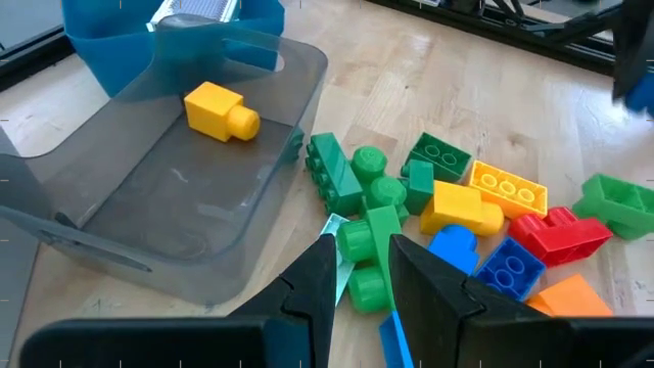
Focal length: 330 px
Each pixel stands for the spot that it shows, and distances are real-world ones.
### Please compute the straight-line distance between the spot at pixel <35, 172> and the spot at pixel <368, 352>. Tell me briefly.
It comes to 22.2 centimetres.

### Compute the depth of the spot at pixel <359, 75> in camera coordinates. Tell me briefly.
Its depth is about 38.5 centimetres.

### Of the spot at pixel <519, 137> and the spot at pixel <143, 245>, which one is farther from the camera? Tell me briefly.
Looks like the spot at pixel <519, 137>.

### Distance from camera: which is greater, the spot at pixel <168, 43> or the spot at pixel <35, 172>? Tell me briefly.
I'd go with the spot at pixel <168, 43>.

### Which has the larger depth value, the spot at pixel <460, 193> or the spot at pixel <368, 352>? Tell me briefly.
The spot at pixel <460, 193> is more distant.

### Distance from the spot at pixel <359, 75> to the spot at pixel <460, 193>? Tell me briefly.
They're about 20.2 centimetres apart.

